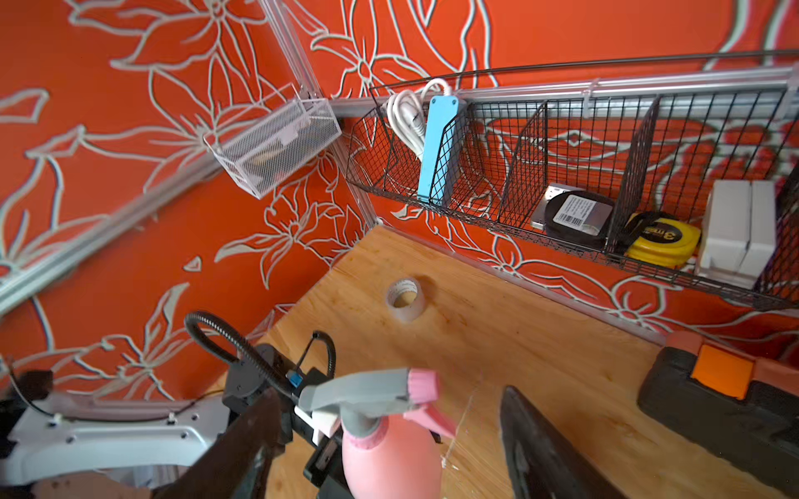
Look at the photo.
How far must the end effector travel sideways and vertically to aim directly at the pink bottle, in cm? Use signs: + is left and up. -0.2, -11.5
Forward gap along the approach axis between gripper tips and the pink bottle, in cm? 5.9
